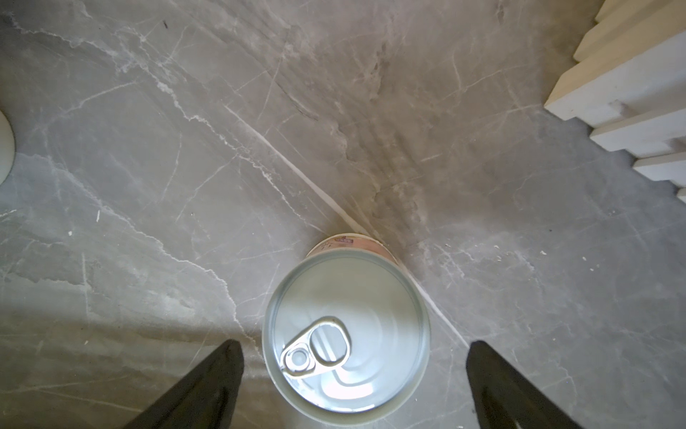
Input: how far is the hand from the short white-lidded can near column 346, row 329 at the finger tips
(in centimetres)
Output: around 1.6 centimetres
